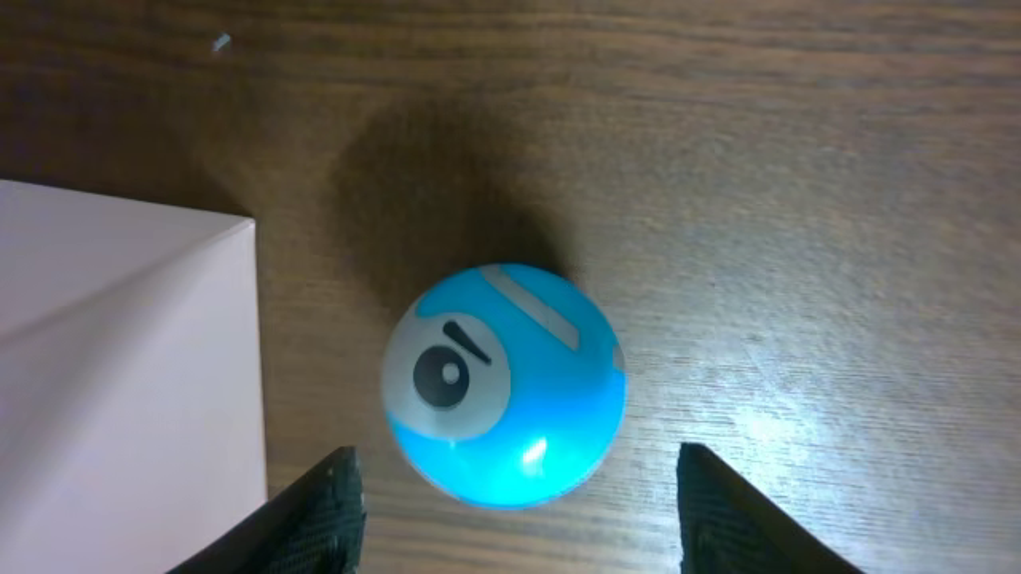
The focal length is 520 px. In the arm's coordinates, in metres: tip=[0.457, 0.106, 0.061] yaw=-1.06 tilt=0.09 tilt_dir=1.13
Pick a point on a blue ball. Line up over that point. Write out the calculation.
Blue ball: at (504, 383)
Going straight down, the gripper lands at: (507, 445)
Error right in the picture ≈ -0.001 m
Error up in the picture ≈ 0.012 m
Picture right, in the arm's axes = (cos(yaw), sin(yaw)) = (cos(-1.06), sin(-1.06)) = (0.489, -0.872)
Picture up, in the arm's axes = (-sin(yaw), cos(yaw)) = (0.872, 0.489)
Move = error right × picture right + error up × picture up = -0.001 × (0.489, -0.872) + 0.012 × (0.872, 0.489) = (0.010, 0.007) m
Goal = tip + move = (0.457, 0.106) + (0.010, 0.007) = (0.467, 0.113) m
Length of the move = √(0.010² + 0.007²) = 0.012 m
Lined up before moving (within 0.02 m)? 0.012 < 0.02, so yes
